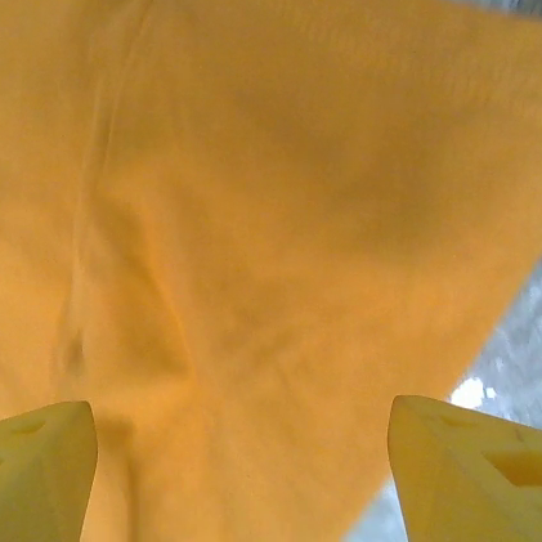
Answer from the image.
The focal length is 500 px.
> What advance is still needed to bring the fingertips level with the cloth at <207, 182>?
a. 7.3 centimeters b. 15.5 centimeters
a.
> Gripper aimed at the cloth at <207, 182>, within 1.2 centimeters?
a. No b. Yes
a.
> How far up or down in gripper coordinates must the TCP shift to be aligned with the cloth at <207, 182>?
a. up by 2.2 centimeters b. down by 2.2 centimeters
a.
